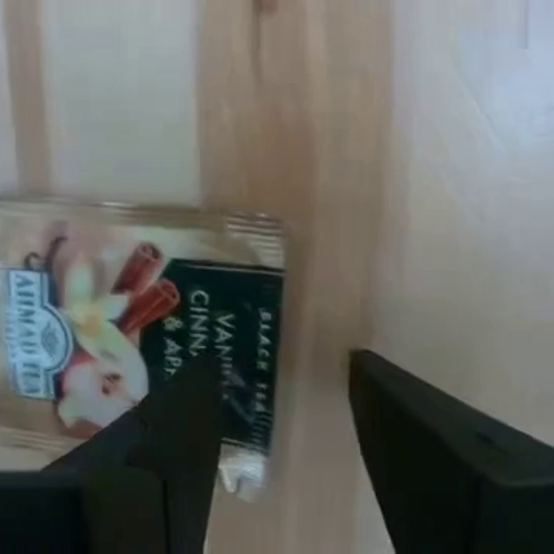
The cream apple sachet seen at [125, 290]: offset from the fingertips, in the hand frame?
(a) left by 35 millimeters, up by 15 millimeters and forward by 6 millimeters
(b) right by 35 millimeters, up by 15 millimeters and forward by 6 millimeters
Answer:
a
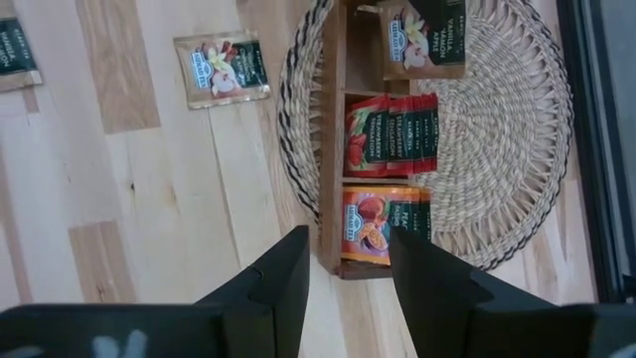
The cream apple sachet seen at [222, 56]: offset from the fingertips, in the hand frame?
(a) right by 101 millimeters, up by 58 millimeters and forward by 224 millimeters
(b) left by 101 millimeters, down by 58 millimeters and forward by 224 millimeters
(c) left by 101 millimeters, up by 58 millimeters and forward by 224 millimeters
(d) right by 101 millimeters, down by 58 millimeters and forward by 224 millimeters
Answer:
c
